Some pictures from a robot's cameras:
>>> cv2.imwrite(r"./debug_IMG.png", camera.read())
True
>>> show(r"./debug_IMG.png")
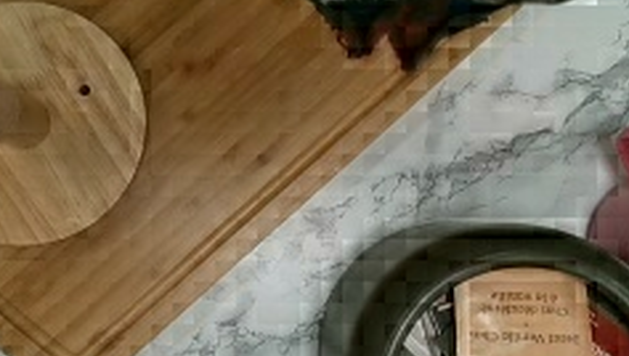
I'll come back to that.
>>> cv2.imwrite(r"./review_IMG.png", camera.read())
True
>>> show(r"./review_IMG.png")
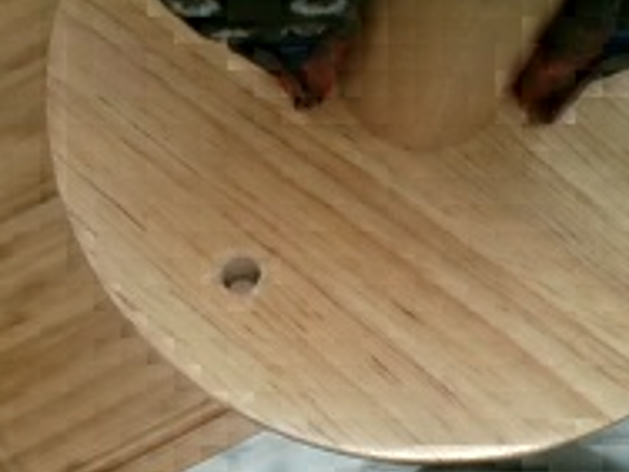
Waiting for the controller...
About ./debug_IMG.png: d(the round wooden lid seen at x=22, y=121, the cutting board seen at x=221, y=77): 13.3 cm
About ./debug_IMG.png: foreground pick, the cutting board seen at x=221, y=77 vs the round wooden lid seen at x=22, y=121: the round wooden lid
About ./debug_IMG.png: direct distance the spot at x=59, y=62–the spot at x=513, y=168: 28.7 cm
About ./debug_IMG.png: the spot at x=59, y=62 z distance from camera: 46.6 cm
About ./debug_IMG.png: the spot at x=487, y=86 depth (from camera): 53.2 cm
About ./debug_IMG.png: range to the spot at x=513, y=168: 53.1 cm
